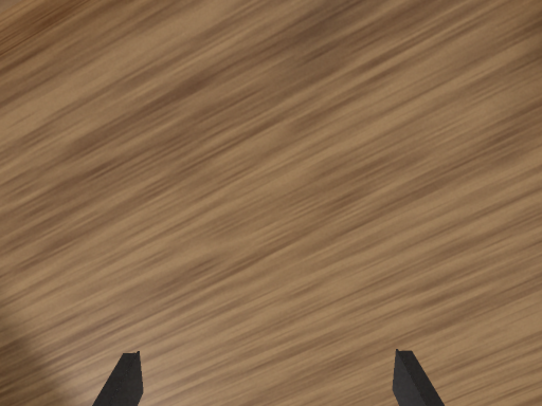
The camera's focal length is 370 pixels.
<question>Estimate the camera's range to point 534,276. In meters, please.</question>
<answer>Roughly 0.158 meters.</answer>
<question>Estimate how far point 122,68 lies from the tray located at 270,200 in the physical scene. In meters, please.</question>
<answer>The distance is about 0.076 meters.</answer>
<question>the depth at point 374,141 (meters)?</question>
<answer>Its depth is about 0.146 meters.</answer>
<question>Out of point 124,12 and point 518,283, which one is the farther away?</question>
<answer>Point 518,283 is further.</answer>
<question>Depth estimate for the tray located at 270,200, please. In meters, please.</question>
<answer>The camera is 0.151 meters from the tray located at 270,200.</answer>
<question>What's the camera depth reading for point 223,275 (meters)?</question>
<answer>Looks like 0.159 meters.</answer>
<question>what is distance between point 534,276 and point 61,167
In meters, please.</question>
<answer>My estimate is 0.202 meters.</answer>
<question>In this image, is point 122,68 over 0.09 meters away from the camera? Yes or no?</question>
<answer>Yes</answer>
